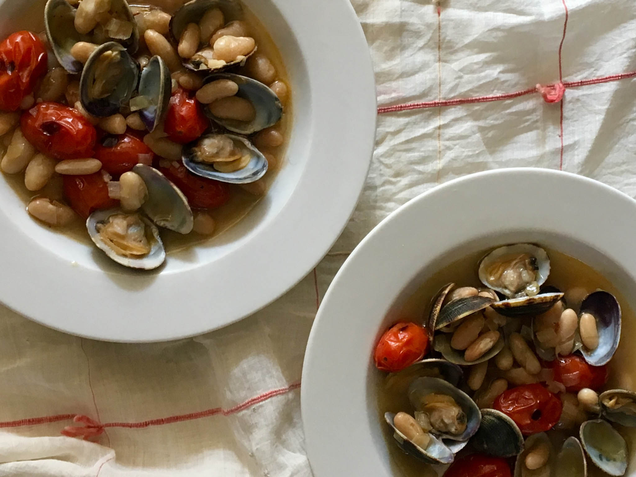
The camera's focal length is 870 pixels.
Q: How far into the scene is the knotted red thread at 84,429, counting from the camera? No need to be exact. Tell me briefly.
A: From the viewpoint of this photo, the knotted red thread at 84,429 is 454 mm away.
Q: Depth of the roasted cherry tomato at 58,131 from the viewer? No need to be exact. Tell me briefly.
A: The distance between the lens and the roasted cherry tomato at 58,131 is 411 mm.
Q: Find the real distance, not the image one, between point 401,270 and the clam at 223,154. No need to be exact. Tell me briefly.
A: Measured in 3D, the distance from point 401,270 to the clam at 223,154 is 105 mm.
